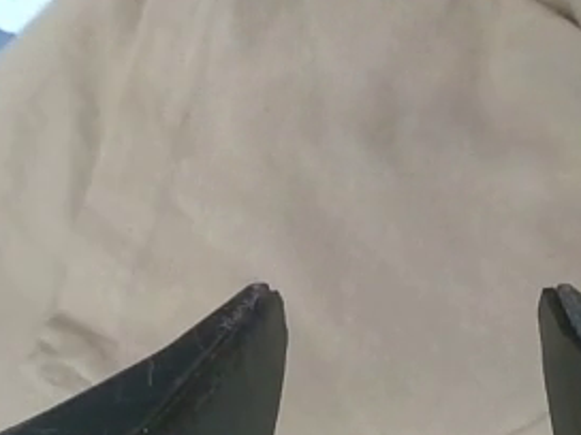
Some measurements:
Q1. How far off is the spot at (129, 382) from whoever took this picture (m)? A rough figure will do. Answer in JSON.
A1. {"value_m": 0.10}

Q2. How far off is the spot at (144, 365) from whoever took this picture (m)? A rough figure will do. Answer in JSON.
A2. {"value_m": 0.11}

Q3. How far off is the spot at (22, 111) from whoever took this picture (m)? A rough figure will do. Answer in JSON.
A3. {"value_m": 0.27}

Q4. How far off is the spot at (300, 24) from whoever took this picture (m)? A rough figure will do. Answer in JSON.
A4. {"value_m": 0.25}

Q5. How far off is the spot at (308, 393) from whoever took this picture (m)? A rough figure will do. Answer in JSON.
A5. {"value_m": 0.28}

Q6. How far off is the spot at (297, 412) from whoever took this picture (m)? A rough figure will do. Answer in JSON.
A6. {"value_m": 0.28}

